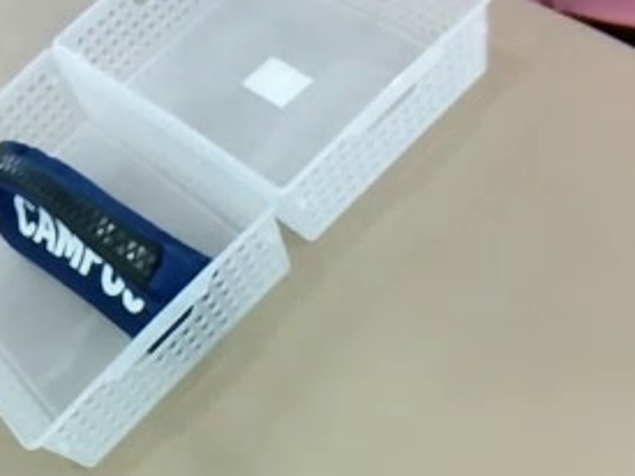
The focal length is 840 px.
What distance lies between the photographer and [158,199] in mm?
635

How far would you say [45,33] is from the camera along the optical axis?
805 mm

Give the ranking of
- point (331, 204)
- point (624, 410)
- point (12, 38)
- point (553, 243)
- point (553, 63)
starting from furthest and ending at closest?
1. point (12, 38)
2. point (553, 63)
3. point (331, 204)
4. point (553, 243)
5. point (624, 410)

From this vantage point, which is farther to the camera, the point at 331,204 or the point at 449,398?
the point at 331,204

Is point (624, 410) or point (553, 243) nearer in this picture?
point (624, 410)

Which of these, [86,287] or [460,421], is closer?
[460,421]

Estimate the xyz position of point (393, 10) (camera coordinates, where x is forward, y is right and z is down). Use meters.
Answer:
(0.650, 0.062, -0.180)

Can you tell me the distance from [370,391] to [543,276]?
0.430ft

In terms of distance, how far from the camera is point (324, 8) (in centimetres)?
70.4

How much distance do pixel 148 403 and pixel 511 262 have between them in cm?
25.1

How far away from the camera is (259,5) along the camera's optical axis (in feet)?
2.396

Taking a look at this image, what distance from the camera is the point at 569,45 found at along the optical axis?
0.616 m

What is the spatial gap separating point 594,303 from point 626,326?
0.99 inches

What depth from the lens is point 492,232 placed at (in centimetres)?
54.4

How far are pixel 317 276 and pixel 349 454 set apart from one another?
0.420 ft

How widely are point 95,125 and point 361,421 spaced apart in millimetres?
361

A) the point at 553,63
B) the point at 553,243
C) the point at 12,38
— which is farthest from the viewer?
the point at 12,38

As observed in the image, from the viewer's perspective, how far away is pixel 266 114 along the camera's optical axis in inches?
25.71

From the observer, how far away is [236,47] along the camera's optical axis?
0.707m

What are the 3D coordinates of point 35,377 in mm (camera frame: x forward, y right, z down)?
(574, -202, 98)

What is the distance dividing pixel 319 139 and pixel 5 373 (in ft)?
0.929

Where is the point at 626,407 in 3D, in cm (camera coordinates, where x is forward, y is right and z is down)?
(45.8, 18.0, 9.3)

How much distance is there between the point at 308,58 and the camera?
0.676 meters
